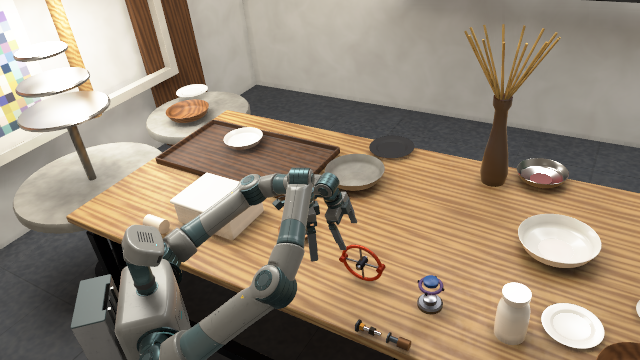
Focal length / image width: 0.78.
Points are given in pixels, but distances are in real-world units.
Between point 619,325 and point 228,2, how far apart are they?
16.092 feet

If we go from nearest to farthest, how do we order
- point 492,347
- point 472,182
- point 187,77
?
point 492,347, point 472,182, point 187,77

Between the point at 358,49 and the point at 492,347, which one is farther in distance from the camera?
the point at 358,49

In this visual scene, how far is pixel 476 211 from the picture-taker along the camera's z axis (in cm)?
257.4

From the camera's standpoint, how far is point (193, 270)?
2.411m

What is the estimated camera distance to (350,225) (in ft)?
8.430

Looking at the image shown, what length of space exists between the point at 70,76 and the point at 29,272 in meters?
1.662

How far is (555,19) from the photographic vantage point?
13.709 ft

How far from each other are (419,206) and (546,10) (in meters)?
2.558

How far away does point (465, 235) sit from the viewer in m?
2.430

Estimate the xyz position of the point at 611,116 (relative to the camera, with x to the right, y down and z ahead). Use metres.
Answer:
(2.512, -0.547, 4.348)

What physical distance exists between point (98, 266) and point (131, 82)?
185.7 cm

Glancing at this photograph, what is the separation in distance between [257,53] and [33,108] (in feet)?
10.949

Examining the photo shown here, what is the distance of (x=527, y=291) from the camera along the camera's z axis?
182.2 cm

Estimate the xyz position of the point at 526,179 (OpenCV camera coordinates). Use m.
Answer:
(1.090, -0.003, 2.663)

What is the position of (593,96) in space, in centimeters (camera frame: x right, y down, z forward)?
(235.2, -71.8, 433.9)

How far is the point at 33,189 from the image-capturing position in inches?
126.43

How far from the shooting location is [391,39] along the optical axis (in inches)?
198.19

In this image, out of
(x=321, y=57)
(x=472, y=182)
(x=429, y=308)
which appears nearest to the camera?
(x=429, y=308)

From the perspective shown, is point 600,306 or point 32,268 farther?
point 32,268

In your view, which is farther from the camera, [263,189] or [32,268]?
[32,268]

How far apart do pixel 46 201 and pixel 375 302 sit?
85.17 inches

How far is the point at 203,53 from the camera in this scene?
539.6 cm
